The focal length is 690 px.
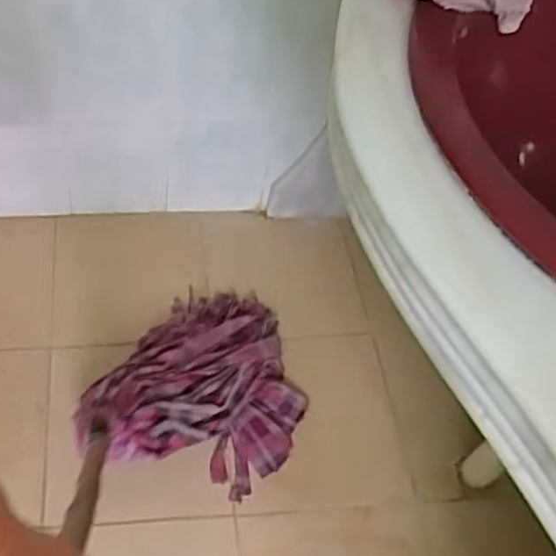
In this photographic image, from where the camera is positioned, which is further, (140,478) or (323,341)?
(323,341)

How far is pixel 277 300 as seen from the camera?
141.9 cm

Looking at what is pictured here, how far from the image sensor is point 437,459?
129.5 centimetres

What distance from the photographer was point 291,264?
4.710 feet

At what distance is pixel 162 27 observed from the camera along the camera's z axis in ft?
3.467

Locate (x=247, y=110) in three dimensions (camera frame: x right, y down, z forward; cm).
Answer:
(-5.9, -30.8, 123.8)

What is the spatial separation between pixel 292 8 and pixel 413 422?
2.483ft

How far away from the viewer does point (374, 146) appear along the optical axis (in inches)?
22.87

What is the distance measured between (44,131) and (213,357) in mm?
516

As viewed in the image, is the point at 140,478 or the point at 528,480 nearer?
the point at 528,480

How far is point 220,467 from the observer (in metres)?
1.207

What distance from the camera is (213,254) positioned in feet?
4.736

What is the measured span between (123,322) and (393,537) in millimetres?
605

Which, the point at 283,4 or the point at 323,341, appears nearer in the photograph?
the point at 283,4

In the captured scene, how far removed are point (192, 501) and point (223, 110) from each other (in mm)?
670

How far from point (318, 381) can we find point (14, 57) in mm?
794

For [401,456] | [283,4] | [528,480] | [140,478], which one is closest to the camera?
[528,480]

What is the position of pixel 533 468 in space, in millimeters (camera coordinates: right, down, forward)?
(163, 121, 504)

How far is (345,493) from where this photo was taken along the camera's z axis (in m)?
1.257

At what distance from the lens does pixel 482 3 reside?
62.4cm

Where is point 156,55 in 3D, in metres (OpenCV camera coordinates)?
(-0.204, -0.373, 1.106)

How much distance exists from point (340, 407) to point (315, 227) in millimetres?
374

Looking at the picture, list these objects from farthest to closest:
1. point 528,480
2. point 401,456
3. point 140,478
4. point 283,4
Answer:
point 401,456
point 140,478
point 283,4
point 528,480
